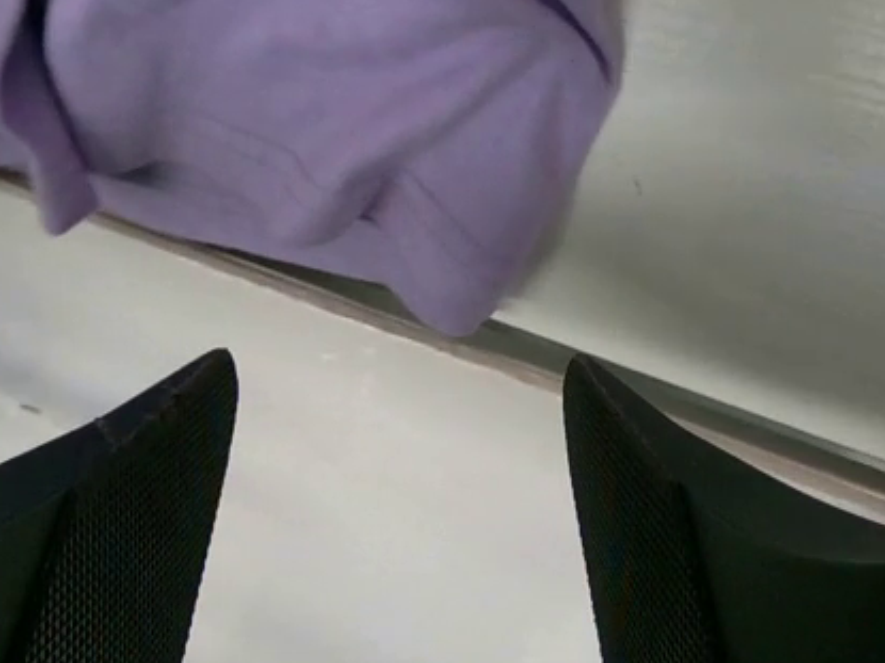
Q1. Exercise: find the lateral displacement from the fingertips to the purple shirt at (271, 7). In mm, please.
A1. 33 millimetres to the left

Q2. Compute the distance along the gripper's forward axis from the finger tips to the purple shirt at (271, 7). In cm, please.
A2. 9.3 centimetres

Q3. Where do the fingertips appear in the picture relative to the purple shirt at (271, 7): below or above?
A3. below

